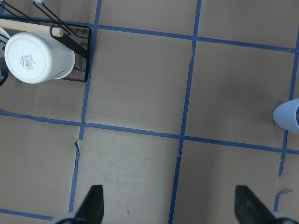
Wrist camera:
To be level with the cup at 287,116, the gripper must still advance 28.1 cm.
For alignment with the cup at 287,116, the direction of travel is right.
